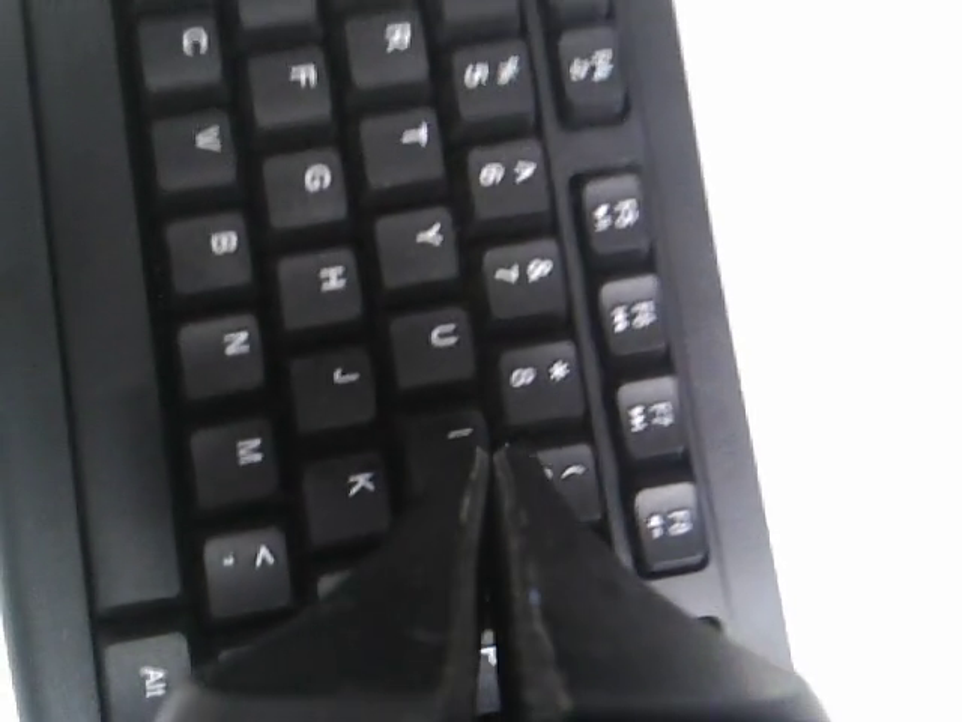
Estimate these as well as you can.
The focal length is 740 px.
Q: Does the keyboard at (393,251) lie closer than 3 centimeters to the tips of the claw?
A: no
